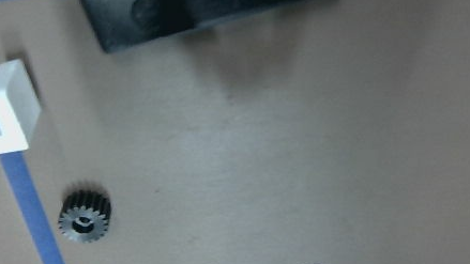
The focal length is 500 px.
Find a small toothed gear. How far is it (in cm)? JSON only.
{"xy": [85, 214], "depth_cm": 21.1}
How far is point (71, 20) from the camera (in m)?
0.183
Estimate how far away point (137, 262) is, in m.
0.241
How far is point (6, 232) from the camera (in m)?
0.228
